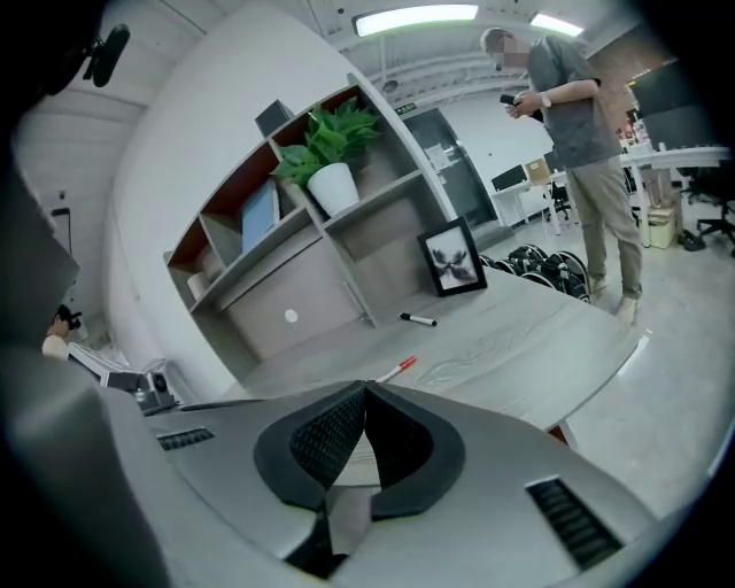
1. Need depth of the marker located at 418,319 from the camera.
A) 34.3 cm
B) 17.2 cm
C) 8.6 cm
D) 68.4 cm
A) 34.3 cm
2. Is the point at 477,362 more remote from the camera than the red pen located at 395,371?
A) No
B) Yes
A) No
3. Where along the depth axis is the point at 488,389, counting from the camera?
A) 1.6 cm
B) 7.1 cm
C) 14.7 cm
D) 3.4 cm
C) 14.7 cm
